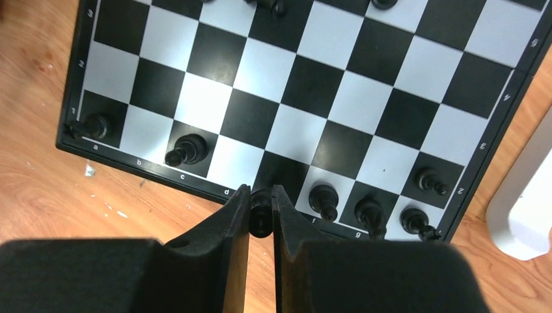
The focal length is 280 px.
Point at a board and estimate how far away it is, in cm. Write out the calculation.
Location: (347, 94)
Endpoints: (60, 120), (510, 120)
Apparent span = 510 - 60 = 450 px
True span ≈ 29.3 cm
Depth = focal length * true span / apparent span = 280 * 29.3 / 450 = 18.2 cm
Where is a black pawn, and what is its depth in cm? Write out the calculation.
Location: (323, 195)
Endpoints: (323, 184), (323, 218)
Apparent span = 218 - 184 = 34 px
True span ≈ 2.2 cm
Depth = focal length * true span / apparent span = 280 * 2.2 / 34 = 18.1 cm
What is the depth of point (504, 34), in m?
0.164
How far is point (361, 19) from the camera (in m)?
0.166
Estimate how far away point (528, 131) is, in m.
0.189
